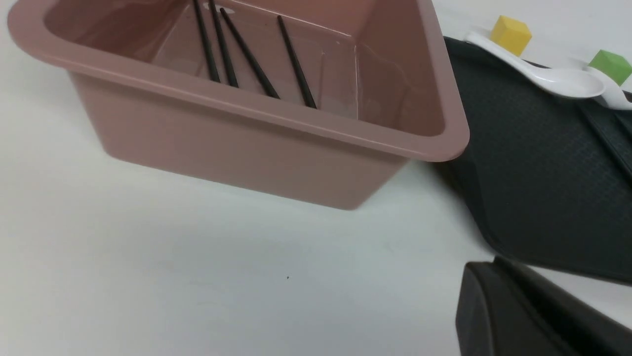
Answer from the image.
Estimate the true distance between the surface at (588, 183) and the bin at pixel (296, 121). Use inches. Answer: roughly 12.9 in
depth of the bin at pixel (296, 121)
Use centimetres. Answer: roughly 20.5 cm
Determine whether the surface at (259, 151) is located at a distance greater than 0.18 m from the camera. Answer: yes
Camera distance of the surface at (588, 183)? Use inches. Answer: roughly 16.0 in
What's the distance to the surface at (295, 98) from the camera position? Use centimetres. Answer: roughly 38.3 cm
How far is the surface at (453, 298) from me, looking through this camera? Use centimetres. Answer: roughly 28.1 cm
